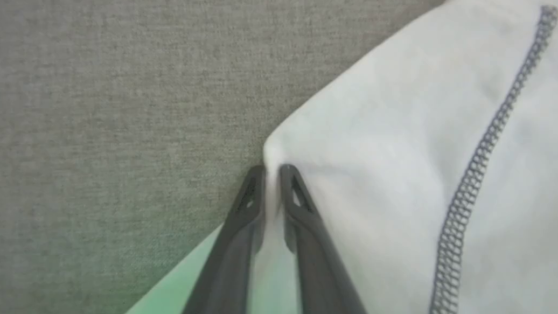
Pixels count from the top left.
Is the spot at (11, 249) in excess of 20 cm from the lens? no
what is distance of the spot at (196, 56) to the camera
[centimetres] approx. 9 cm
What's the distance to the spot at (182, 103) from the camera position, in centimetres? approx. 9 cm
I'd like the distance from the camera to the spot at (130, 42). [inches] approx. 3 in
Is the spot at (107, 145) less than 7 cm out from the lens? no
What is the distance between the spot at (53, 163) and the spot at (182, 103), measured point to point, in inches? approx. 2 in
